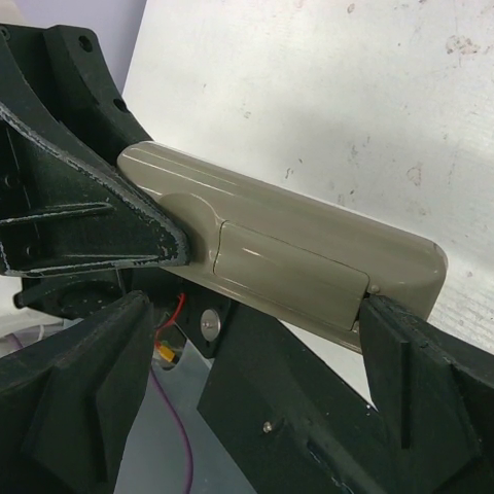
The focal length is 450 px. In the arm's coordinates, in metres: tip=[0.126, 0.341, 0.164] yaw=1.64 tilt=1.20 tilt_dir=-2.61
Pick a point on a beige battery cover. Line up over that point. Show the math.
Beige battery cover: pixel (290, 254)
Going straight down, the gripper lands at: (286, 300)
Gap right in the image ≈ 0.006 m
Gap up in the image ≈ 0.016 m
Image right, in the arm's axes = (cos(yaw), sin(yaw)) = (cos(1.64), sin(1.64)) = (-0.069, 0.998)
Image up, in the arm's axes = (-sin(yaw), cos(yaw)) = (-0.998, -0.069)
Move = gap right × image right + gap up × image up = 0.006 × (-0.069, 0.998) + 0.016 × (-0.998, -0.069) = (-0.016, 0.005) m
Target = tip + move = (0.126, 0.341) + (-0.016, 0.005) = (0.110, 0.346) m
Length of the move = √((-0.016)² + 0.005²) = 0.017 m
Lined up before the move (within 0.02 m)? 0.017 < 0.02, so yes
